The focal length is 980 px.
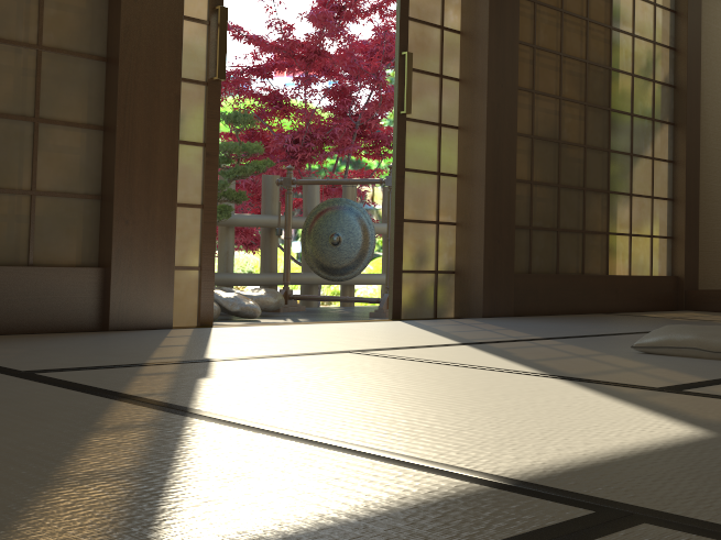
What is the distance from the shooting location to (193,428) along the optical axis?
1.55 metres

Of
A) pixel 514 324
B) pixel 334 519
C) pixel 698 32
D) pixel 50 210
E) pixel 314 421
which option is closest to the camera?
pixel 334 519

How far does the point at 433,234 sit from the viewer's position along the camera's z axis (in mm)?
4913

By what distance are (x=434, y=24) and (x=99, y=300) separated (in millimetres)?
2322

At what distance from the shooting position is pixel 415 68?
15.7ft

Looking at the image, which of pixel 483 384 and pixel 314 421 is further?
pixel 483 384

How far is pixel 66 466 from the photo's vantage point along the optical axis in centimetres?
125

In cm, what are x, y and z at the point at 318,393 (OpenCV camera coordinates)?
(-8, 25, 198)

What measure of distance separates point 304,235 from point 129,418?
5367 mm

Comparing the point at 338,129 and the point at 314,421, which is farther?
the point at 338,129

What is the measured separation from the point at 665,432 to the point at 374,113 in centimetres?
736

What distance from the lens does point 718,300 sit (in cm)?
613

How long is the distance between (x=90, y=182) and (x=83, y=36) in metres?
0.52

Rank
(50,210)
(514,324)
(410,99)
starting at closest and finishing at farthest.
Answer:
(50,210), (514,324), (410,99)

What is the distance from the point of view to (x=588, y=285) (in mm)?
5593

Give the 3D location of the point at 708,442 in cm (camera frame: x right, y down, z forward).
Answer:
(54, 27, 151)

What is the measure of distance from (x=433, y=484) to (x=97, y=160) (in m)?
2.63

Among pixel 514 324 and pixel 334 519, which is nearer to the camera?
pixel 334 519

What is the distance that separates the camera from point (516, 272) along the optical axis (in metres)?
5.21

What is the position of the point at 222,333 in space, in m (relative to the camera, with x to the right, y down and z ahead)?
(-0.48, 0.22, 3.45)

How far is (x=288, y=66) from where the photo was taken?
9517 millimetres

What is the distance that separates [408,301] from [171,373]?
2.63 metres

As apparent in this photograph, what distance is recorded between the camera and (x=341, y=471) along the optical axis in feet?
4.12
